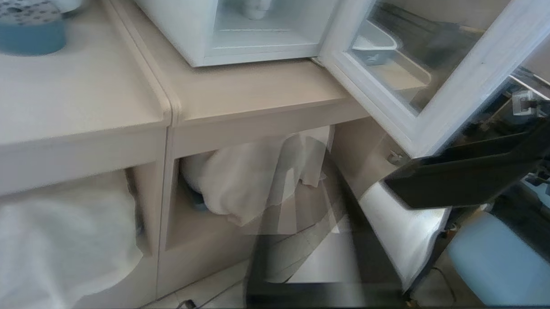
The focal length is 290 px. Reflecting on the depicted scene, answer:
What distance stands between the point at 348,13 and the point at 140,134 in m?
0.502

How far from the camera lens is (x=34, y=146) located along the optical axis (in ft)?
1.242

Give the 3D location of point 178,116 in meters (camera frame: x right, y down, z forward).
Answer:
(-0.153, -0.060, 0.470)

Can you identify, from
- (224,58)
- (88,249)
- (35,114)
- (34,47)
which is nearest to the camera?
(35,114)

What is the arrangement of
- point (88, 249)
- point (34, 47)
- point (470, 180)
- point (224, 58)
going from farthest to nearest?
1. point (88, 249)
2. point (224, 58)
3. point (34, 47)
4. point (470, 180)

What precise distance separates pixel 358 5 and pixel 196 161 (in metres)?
0.574

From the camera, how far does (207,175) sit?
821 millimetres

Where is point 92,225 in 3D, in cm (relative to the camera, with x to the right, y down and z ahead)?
(-43.3, 16.8, 69.6)

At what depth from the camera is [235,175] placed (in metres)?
0.881

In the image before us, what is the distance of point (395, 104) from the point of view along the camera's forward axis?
1.957 feet

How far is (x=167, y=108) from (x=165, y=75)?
0.087 m

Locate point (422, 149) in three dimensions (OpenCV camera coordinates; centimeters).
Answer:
(27.3, -0.9, 54.0)

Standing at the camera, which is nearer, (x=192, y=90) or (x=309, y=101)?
(x=192, y=90)

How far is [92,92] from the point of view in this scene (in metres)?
0.460

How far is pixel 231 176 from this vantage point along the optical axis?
2.856ft

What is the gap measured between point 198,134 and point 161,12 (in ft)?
0.889

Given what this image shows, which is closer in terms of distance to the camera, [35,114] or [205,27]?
[35,114]

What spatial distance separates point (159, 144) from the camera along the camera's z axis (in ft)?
1.651

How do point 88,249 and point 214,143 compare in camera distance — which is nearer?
point 214,143

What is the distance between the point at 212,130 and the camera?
540mm

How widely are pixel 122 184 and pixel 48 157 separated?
34.6cm

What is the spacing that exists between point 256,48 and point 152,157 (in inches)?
12.30

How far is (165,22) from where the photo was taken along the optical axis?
59.4 centimetres
